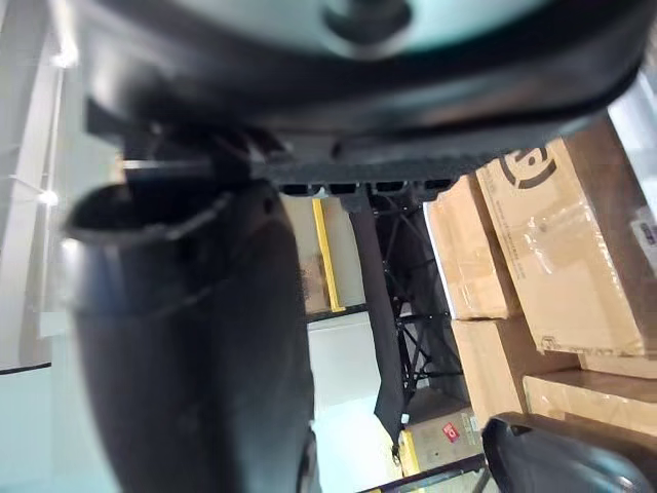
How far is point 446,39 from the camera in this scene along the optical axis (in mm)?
49

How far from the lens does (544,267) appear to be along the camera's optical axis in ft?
1.04

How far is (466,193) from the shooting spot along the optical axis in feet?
1.42

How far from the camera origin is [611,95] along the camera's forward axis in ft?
0.21

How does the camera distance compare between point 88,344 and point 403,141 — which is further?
point 403,141

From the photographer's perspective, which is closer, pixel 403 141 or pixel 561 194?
pixel 403 141

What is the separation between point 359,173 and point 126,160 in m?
0.05

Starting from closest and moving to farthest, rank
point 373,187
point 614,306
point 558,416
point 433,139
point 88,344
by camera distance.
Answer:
point 88,344 → point 433,139 → point 373,187 → point 614,306 → point 558,416

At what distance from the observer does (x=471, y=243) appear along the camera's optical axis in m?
0.44

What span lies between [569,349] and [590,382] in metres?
0.03

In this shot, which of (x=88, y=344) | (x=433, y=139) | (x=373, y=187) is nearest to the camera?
(x=88, y=344)

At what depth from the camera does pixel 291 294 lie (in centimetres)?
6.5

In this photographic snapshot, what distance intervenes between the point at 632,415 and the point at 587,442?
0.157ft

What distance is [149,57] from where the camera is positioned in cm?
5.0

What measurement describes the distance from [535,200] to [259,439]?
0.35 meters

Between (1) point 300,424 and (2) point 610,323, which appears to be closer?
(1) point 300,424

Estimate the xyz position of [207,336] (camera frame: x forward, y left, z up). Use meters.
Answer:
(0.048, 0.020, -0.013)

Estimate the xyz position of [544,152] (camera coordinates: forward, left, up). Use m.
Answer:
(0.292, -0.198, 0.094)

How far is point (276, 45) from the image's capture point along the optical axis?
5.0 centimetres

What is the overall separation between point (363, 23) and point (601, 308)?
1.033 feet

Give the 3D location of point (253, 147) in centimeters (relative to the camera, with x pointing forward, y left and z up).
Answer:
(6.2, 1.6, 2.1)

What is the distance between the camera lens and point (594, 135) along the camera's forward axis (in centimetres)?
25.8

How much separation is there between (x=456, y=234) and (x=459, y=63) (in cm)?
46.4
